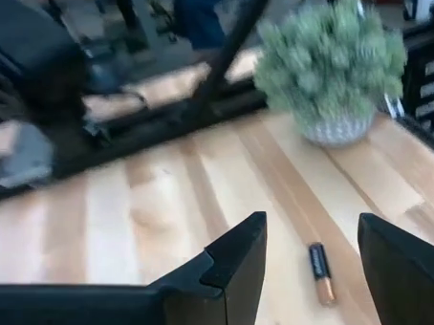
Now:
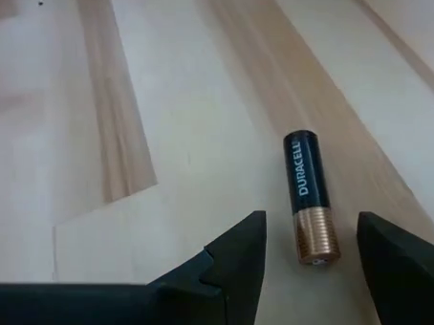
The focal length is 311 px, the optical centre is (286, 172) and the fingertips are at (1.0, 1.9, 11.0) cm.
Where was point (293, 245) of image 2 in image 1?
[314, 297]
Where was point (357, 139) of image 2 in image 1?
[343, 245]
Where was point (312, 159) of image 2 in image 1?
[322, 256]
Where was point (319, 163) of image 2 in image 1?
[325, 258]
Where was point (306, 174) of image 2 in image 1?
[320, 263]
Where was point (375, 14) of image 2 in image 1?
[347, 174]
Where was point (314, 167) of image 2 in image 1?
[324, 260]
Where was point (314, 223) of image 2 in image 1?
[325, 285]
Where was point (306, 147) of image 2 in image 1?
[319, 251]
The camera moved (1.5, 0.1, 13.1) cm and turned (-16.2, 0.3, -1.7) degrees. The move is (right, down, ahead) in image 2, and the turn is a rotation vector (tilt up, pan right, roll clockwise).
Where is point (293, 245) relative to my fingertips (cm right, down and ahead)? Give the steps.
Same point in image 1: (314, 297)
Lens distortion: small
Corrected for the turn = (314, 297) rotated by (16.2, -0.3, 1.7) degrees = (308, 204)
Parallax in y = 204 - 245 = -41 px
Pixels from centre = 204 - 172 = 32 px
Depth = (focal length * move down - pixels from centre * move ahead) / parallax = (311 * 0.1 - 32 * 13.1) / (-41) = (31.1 - 419.2) / (-41) = -388.1 / (-41) = 9.5 cm
Right of the camera = (x - centre x) * depth / focal length = (293 - 286) * 9.5 / 311 = 0.2 cm
Down from the camera = (y - centre y) * depth / focal length = (245 - 172) * 9.5 / 311 = 2.2 cm
From the fingertips = (right, down, depth) - fingertips = (0.2, 2.2, 9.5) - (1.0, 1.9, 11.0) = (-0.8, 0.3, -1.5) cm
Between the fingers? yes
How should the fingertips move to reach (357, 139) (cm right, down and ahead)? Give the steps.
Same point in image 1: (343, 245)
Lens distortion: small
Corrected for the turn = (343, 245) rotated by (16.2, -0.3, 1.7) degrees = (339, 157)
Parallax in x = 339 - 357 = -18 px
Pixels from centre = 339 - 286 = 53 px
Depth = (focal length * move right - pixels from centre * move ahead) / parallax = (311 * 1.5 - 53 * 13.1) / (-18) = (466.5 - 694.3) / (-18) = -227.8 / (-18) = 12.7 cm
Right of the camera = (x - centre x) * depth / focal length = (357 - 286) * 12.7 / 311 = 2.9 cm
Down from the camera = (y - centre y) * depth / focal length = (139 - 172) * 12.7 / 311 = -1.3 cm
From the fingertips = (right, down, depth) - fingertips = (2.9, -1.3, 12.7) - (1.0, 1.9, 11.0) = (1.9, -3.2, 1.7) cm
Between the fingers? no
